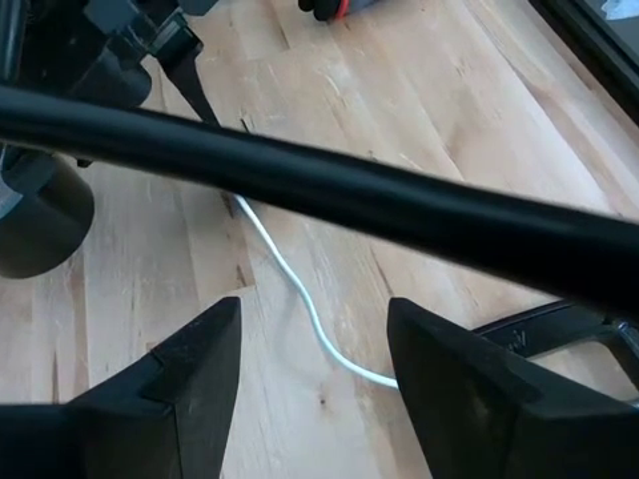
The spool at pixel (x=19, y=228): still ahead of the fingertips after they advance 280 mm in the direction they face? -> No.
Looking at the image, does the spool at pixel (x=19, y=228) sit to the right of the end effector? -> No.
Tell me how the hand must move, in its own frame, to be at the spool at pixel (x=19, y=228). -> Left by 191 mm, then down by 41 mm, then forward by 186 mm.
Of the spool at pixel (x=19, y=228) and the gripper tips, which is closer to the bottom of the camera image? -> The gripper tips.
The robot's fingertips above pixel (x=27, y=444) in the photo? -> Yes.
